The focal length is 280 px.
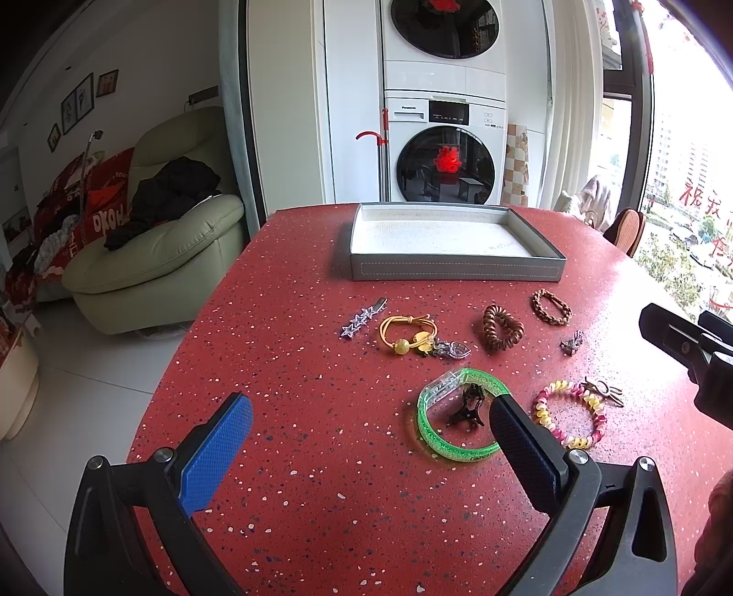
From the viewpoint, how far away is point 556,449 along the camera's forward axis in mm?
67

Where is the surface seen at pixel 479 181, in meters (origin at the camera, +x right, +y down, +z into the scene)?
(0.552, -0.662, 1.236)

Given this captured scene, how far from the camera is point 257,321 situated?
0.296 m

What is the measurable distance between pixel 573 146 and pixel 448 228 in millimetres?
1064

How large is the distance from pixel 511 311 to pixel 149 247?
112.4cm

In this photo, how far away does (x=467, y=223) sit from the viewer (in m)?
0.487

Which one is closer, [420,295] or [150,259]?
[420,295]

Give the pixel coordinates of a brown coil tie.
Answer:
(501, 328)

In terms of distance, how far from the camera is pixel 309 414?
0.203 m

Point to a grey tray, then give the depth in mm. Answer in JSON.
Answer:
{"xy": [455, 271], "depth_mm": 329}

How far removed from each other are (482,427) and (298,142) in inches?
42.97

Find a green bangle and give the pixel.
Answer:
(457, 420)

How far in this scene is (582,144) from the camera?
2.628 feet

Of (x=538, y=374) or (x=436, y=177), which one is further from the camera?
(x=436, y=177)

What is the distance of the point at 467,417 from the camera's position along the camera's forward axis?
0.188 m

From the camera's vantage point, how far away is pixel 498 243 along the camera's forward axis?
415mm

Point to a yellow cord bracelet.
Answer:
(407, 335)

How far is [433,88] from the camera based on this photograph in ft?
3.143

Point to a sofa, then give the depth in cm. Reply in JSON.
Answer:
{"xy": [156, 262], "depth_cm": 80.7}

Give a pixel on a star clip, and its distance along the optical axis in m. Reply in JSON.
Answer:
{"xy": [362, 317], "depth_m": 0.277}

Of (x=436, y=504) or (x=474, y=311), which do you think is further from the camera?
(x=474, y=311)

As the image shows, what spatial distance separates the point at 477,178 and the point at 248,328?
1341mm

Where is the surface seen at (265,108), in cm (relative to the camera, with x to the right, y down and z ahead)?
(-39.5, -77.7, 81.3)
